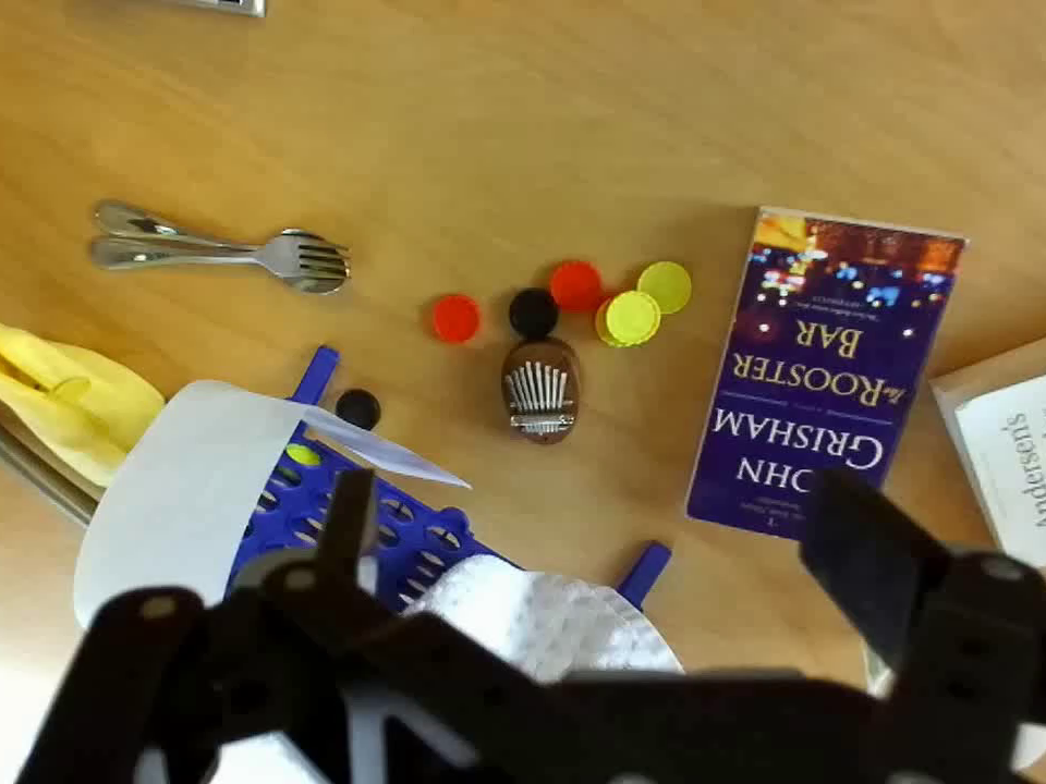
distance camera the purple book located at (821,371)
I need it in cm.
Approx. 45.2 cm
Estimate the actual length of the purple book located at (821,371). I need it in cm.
Approx. 18.9 cm
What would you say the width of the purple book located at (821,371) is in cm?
Approx. 10.5 cm
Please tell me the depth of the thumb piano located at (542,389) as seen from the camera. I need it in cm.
Approx. 49.7 cm
